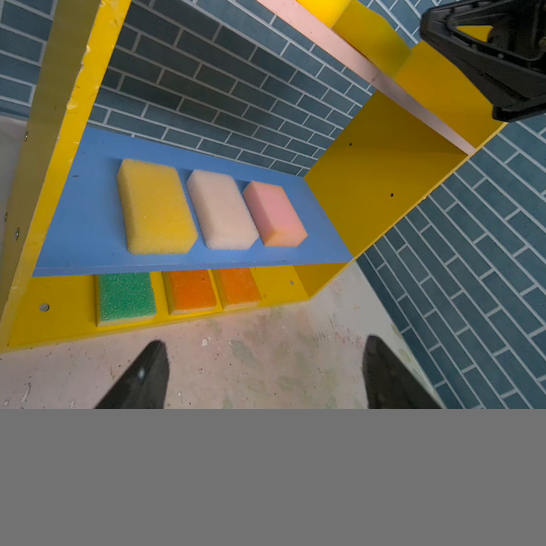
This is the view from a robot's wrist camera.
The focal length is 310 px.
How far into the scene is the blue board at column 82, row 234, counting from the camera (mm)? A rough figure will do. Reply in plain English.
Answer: Roughly 301 mm from the viewpoint.
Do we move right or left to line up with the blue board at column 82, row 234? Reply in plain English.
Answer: From what I can see, left.
